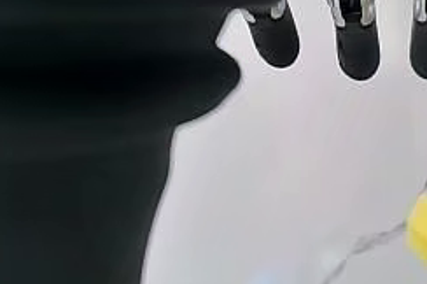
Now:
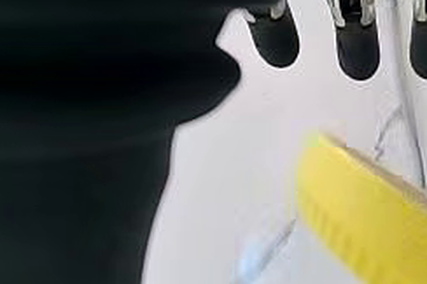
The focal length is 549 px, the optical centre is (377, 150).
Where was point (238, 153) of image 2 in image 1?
[296, 195]
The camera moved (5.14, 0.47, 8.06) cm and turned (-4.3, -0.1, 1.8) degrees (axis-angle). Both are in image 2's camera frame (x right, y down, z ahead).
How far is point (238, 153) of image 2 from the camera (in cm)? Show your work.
Same point in image 1: (296, 195)
Lens distortion: small
Without the rotation = (296, 195) rotated by (4.3, 0.1, -1.8) degrees = (298, 156)
Shift in x = 298 - 238 = 60 px
Pixels from centre = 298 - 377 = -79 px
Depth = (focal length · move right - pixels from centre · move ahead) / shift = (549 · 5.14 - (-79) · 8.06) / 60 = (2821.86 - (-636.74)) / 60 = 3458.6 / 60 = 57.6 cm
